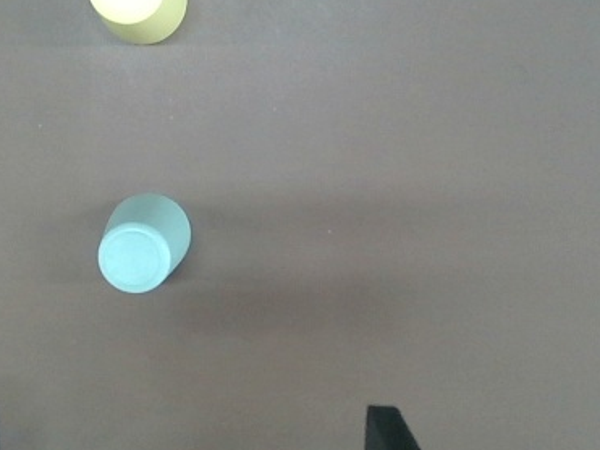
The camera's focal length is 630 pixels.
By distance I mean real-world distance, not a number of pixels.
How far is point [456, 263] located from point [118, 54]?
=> 13.8 inches
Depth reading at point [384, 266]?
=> 22.8 inches
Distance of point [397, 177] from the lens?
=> 22.1 inches
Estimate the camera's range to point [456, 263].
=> 23.0 inches
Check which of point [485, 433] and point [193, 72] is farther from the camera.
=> point [485, 433]
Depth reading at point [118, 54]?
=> 20.3 inches
